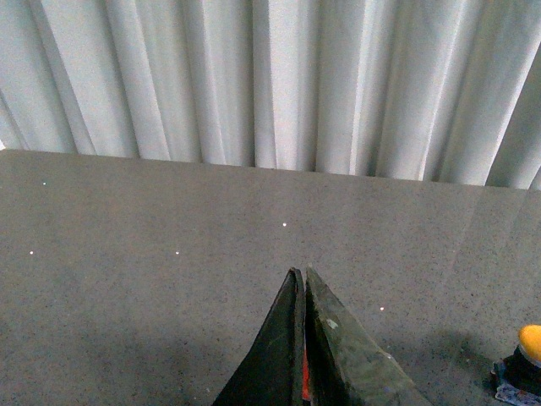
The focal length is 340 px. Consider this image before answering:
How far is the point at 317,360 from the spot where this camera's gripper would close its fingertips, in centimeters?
2.8

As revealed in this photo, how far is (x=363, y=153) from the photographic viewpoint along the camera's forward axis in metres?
0.695

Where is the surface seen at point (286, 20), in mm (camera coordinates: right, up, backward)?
(26, 306, -548)

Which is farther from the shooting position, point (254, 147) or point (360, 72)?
point (254, 147)

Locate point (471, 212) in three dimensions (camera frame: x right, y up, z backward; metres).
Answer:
(0.348, -0.008, -0.580)

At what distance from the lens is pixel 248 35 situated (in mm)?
584

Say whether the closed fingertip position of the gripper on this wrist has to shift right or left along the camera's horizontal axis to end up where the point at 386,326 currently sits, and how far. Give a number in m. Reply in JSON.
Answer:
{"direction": "right", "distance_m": 0.120}

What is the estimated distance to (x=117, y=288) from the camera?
1.406ft

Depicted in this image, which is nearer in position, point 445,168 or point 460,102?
point 460,102

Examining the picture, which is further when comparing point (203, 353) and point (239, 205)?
point (239, 205)

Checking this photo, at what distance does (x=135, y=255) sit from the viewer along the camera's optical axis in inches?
19.18

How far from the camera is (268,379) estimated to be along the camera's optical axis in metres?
0.059

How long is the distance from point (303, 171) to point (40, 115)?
1.946 ft

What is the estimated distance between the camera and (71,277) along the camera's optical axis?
44.6 centimetres

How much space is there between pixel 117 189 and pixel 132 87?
0.661 ft

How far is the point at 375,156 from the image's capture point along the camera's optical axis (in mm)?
700

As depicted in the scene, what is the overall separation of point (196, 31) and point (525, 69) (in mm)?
537

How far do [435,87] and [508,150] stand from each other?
0.204 metres

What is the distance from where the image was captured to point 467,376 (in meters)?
0.319

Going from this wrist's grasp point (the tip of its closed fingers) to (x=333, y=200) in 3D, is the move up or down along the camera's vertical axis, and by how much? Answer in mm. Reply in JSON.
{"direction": "up", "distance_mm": 36}

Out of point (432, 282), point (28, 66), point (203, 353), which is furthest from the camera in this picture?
point (28, 66)

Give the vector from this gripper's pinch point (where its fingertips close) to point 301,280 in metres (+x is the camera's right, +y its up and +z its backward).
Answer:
(0.000, 0.002, 0.011)

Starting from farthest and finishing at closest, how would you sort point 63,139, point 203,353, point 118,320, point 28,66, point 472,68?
1. point 63,139
2. point 28,66
3. point 472,68
4. point 118,320
5. point 203,353

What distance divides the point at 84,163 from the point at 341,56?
614 millimetres

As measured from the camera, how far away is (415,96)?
1.912ft

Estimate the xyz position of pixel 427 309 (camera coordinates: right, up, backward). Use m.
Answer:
(0.184, -0.118, -0.392)

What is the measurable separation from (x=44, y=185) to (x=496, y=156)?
906 mm
